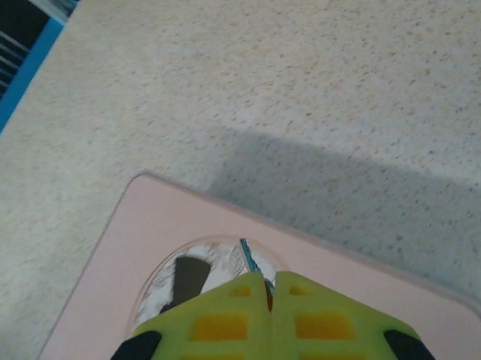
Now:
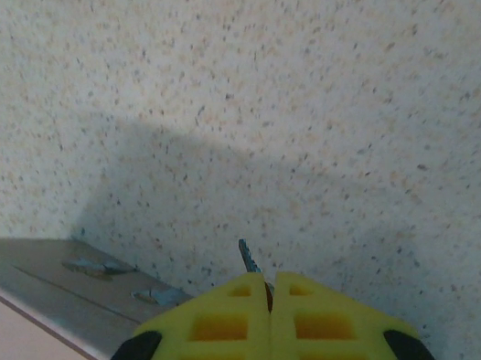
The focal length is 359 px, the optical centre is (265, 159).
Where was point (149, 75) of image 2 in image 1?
[256, 103]
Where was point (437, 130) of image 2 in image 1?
[441, 130]
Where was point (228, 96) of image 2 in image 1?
[308, 114]
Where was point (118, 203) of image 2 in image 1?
[234, 180]
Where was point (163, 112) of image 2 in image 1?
[265, 125]
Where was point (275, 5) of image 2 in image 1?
[339, 59]
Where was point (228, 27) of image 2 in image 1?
[308, 73]
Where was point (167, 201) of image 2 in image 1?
[267, 178]
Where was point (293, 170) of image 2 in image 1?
[349, 156]
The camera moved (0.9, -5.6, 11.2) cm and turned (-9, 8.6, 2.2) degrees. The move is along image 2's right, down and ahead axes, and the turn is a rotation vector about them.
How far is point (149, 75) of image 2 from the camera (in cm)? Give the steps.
In image 1: (256, 103)
Lens distortion: small
Corrected for the turn = (256, 103) rotated by (9, -8.6, -2.2) degrees = (197, 43)
Disparity in x = 197 - 149 = 48 px
Pixels from centre = 197 - 265 = -68 px
Depth = (focal length × move right - pixels from centre × move ahead) / disparity = (359 × 0.9 - (-68) × 11.2) / 48 = (323.1 - (-761.6)) / 48 = 1084.7 / 48 = 22.6 cm
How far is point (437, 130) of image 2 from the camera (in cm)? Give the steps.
In image 1: (441, 130)
Lens distortion: small
Corrected for the turn = (441, 130) rotated by (9, -8.6, -2.2) degrees = (380, 70)
Disparity in y = 70 - 130 = -60 px
Pixels from centre = 70 - 159 = -89 px
Depth = (focal length × move down - pixels from centre × move ahead) / disparity = (359 × (-5.6) - (-89) × 11.2) / (-60) = (-2010.4 - (-996.8)) / (-60) = -1013.6 / (-60) = 16.9 cm
